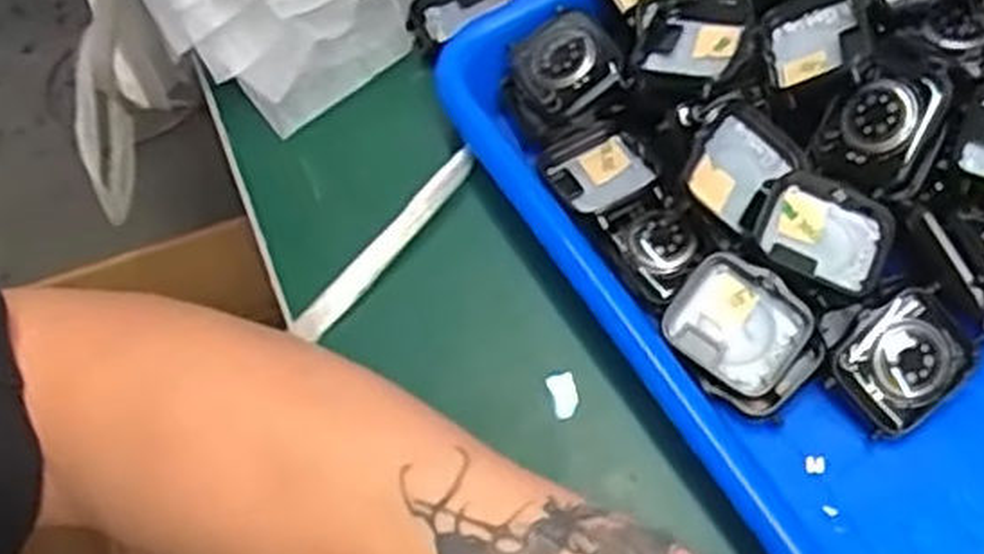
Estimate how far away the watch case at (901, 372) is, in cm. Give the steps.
Edges: (845, 400), (948, 312)
Actual size ≈ 4.4 cm
Size in pixels = sqrt((948 - 845)^2 + (400 - 312)^2) = 135 px
Focal length ≈ 1010 px
Depth = focal length * actual size / size in pixels = 1010 * 4.4 / 135 = 32.9 cm
